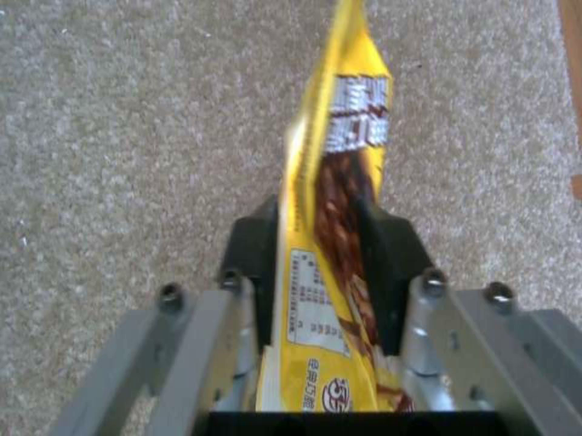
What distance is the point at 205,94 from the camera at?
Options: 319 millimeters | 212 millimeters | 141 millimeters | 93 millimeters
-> 141 millimeters
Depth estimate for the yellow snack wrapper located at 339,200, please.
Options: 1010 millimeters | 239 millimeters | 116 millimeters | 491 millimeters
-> 116 millimeters
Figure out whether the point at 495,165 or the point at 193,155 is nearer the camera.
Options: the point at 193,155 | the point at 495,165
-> the point at 193,155
